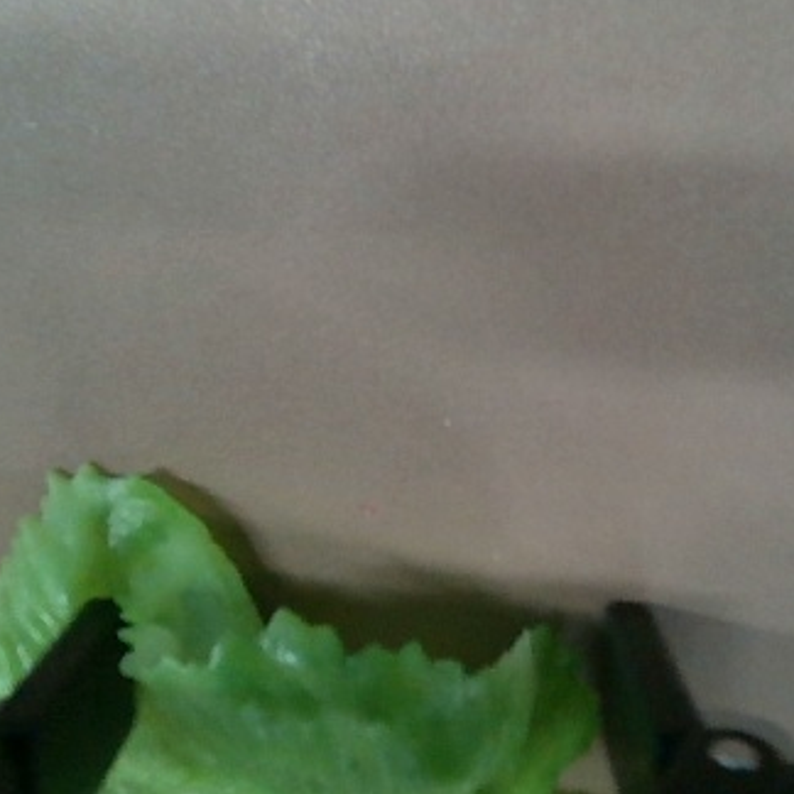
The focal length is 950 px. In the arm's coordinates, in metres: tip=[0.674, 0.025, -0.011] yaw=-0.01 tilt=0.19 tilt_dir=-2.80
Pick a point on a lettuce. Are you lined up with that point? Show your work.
Lettuce: at (280, 753)
Where the gripper would land: (374, 638)
Error right in the image ≈ -0.005 m
Error up in the image ≈ 0.002 m
Image right, in the arm's axes = (cos(yaw), sin(yaw)) = (cos(-0.01), sin(-0.01)) = (1.000, -0.010)
Image up, in the arm's axes = (-sin(yaw), cos(yaw)) = (0.010, 1.000)
Move = error right × image right + error up × image up = -0.005 × (1.000, -0.010) + 0.002 × (0.010, 1.000) = (-0.005, 0.002) m
Goal = tip + move = (0.674, 0.025) + (-0.005, 0.002) = (0.669, 0.027) m
Length of the move = √((-0.005)² + 0.002²) = 0.005 m
Lined up (within 0.02 m)? 0.005 < 0.02, so yes
